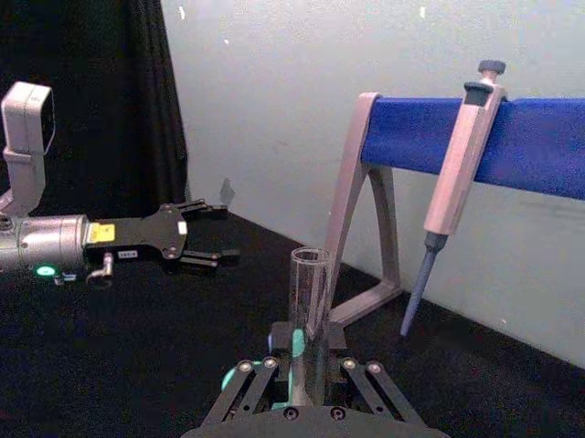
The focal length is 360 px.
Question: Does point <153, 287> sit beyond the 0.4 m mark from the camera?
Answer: Yep

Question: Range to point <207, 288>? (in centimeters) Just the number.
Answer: 52.7

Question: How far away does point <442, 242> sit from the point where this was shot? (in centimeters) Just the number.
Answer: 29.3

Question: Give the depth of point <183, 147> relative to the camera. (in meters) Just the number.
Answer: 0.967

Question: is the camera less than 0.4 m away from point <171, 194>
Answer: Nope

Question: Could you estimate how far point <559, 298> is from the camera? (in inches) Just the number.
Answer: 14.8

